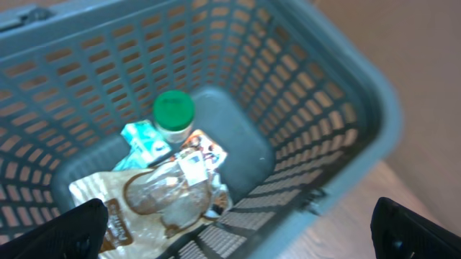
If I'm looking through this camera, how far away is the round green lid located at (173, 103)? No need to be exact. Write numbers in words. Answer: fifteen inches
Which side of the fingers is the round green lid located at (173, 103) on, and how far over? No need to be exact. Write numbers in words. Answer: left four inches
